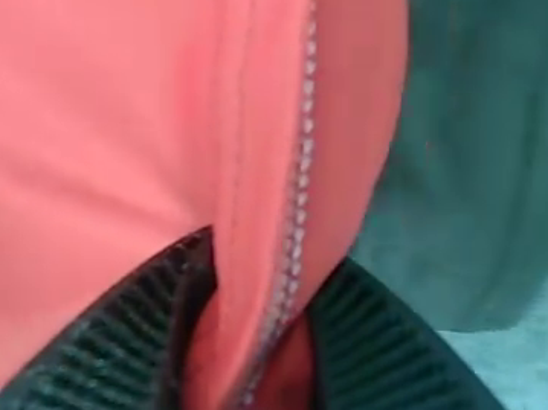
Input: quick q: pixel [460, 49] under 23 centimetres from the cam? Write 1 for yes and 0 for no.
Output: 1
Input: Find the depth of the dark shirt at [486, 105].
Output: Approx. 18.7 centimetres.
Input: I'd like the distance from the camera to pixel [483, 48].
Output: Approx. 18.4 centimetres.
Input: how far is it pixel [162, 395] to the dark shirt at [486, 105]
Output: Approx. 13.0 centimetres.
Input: farther from camera: pixel [486, 104] or pixel [162, 395]?
Output: Pixel [486, 104].
Input: Guess how far pixel [138, 372] is from the lens.
Output: Approx. 9.5 centimetres.
